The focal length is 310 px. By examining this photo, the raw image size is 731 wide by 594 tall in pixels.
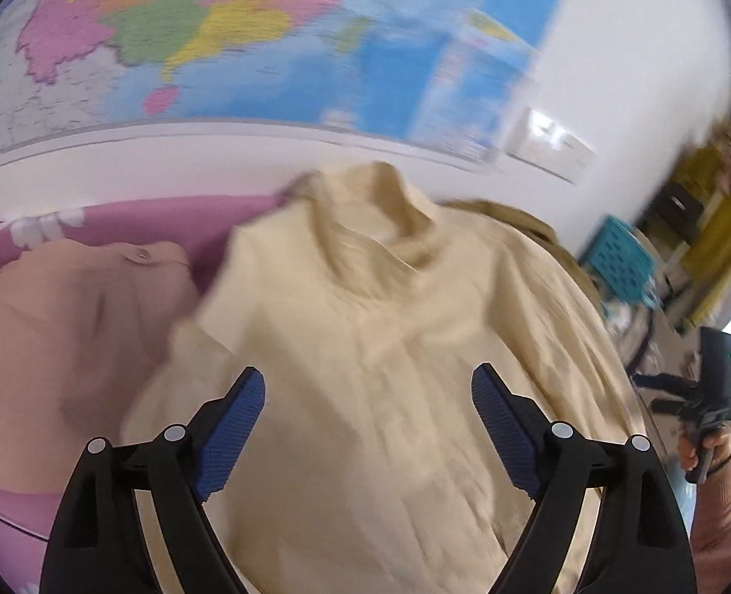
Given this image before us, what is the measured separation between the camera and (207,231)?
28.1cm

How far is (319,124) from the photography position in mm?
255

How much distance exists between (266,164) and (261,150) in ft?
0.055

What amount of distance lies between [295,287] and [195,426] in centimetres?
18.6

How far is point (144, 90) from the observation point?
0.527 ft

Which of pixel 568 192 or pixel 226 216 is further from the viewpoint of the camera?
pixel 568 192

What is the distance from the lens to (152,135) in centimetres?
19.6

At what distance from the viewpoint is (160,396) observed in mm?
141

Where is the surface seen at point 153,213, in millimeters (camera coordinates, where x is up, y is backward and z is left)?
(83, -248, 214)

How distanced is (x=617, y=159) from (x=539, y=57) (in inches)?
17.11

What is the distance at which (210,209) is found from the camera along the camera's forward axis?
27.7 cm

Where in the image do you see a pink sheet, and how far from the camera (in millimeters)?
(133, 220), 238 millimeters

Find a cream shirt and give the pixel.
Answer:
(367, 325)

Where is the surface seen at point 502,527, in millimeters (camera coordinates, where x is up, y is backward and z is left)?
(-191, -182, -112)

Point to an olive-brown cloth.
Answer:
(511, 214)

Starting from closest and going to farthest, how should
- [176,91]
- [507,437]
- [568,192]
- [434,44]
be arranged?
[507,437]
[176,91]
[434,44]
[568,192]

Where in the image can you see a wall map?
[217, 40]

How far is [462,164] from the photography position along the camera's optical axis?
36.1cm

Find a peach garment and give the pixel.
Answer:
(57,335)

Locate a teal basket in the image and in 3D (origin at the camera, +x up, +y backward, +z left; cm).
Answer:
(617, 260), at (10.0, -66.8, -72.8)

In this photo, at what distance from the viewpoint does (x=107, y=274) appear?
204 millimetres

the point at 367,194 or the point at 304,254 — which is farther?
the point at 367,194

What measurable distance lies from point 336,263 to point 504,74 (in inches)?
11.77
